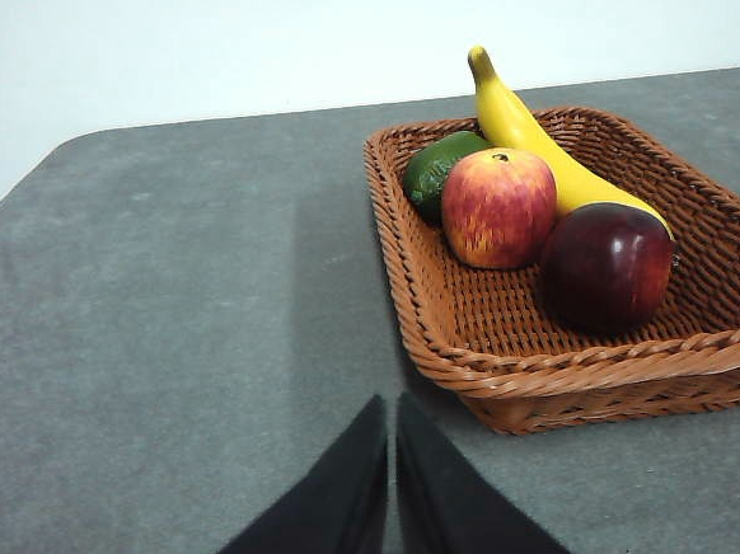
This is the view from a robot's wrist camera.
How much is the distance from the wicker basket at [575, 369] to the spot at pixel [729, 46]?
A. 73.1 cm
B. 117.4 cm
A
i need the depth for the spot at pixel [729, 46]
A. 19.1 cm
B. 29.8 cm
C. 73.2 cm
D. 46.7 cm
C
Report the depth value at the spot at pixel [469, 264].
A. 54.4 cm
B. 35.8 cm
B
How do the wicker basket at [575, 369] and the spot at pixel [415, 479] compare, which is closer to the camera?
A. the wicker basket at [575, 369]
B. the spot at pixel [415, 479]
B
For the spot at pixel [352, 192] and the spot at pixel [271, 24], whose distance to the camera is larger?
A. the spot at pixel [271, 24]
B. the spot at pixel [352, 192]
A
